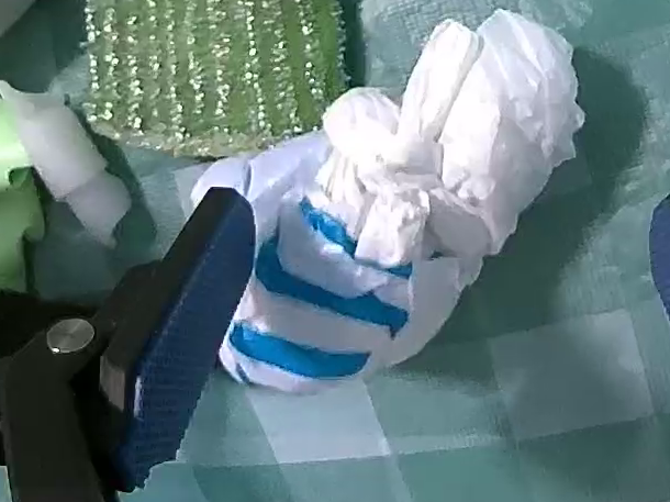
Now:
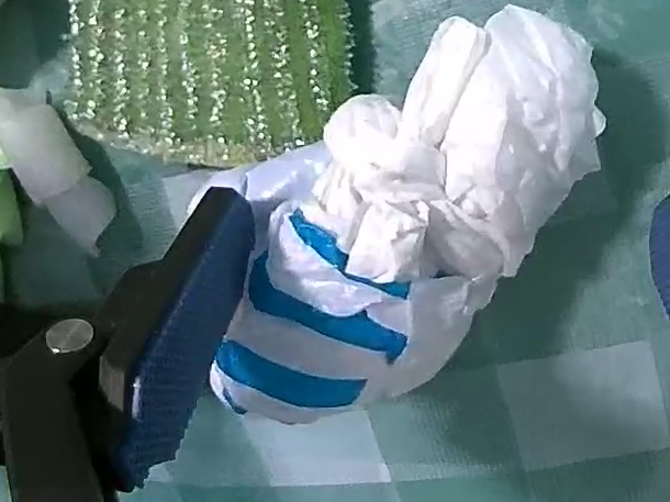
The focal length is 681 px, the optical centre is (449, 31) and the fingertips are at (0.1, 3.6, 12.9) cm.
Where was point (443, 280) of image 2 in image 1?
[438, 260]
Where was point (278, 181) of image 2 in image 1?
[281, 169]
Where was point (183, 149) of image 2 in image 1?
[193, 143]
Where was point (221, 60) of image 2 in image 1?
[225, 58]
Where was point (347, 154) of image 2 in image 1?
[348, 145]
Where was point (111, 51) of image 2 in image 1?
[125, 55]
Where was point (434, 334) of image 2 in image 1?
[430, 309]
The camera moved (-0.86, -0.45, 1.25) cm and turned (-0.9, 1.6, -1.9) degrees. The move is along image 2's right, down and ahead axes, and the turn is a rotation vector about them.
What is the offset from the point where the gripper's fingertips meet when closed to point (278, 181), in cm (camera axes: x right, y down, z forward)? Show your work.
In image 1: (281, 169)
Lens distortion: too large to triangulate
Depth: about 12.3 cm
Right of the camera = (x - centre x) * depth / focal length = (278 - 449) * 12.3 / 681 = -3.1 cm
Down from the camera = (y - centre y) * depth / focal length = (181 - 31) * 12.3 / 681 = 2.7 cm
Offset = (right, down, depth) - fingertips = (-3.1, 2.7, 12.3) - (0.1, 3.6, 12.9) = (-3.2, -0.9, -0.6) cm
Would the fingertips close on that exact spot? maybe
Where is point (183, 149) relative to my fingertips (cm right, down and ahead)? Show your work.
In image 1: (193, 143)
Lens distortion: too large to triangulate
Depth: about 14.8 cm
Right of the camera: about -6.2 cm
Down from the camera: about 2.7 cm
Offset = (right, down, depth) - fingertips = (-6.2, 2.7, 14.8) - (0.1, 3.6, 12.9) = (-6.3, -0.9, 1.9) cm
Would the fingertips close on that exact spot? no
